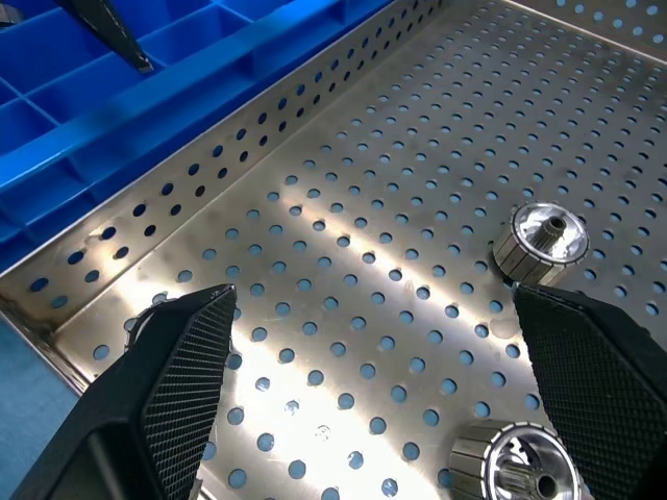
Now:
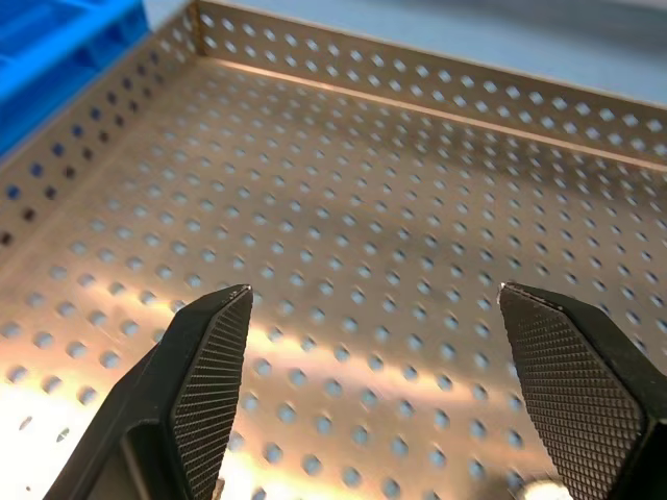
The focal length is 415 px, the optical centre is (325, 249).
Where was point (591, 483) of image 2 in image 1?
on the gripper
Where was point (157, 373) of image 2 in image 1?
on the gripper
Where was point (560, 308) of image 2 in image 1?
on the gripper
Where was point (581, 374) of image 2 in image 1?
on the gripper
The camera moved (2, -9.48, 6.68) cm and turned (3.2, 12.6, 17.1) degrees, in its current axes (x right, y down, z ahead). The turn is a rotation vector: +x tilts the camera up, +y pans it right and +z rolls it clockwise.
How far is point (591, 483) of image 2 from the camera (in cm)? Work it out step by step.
Same point in image 1: it moves with the camera, so can't triangulate
Estimated depth ~ 6.8 cm
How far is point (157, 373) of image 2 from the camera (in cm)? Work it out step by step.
Same point in image 1: it moves with the camera, so can't triangulate
Estimated depth ~ 6.5 cm
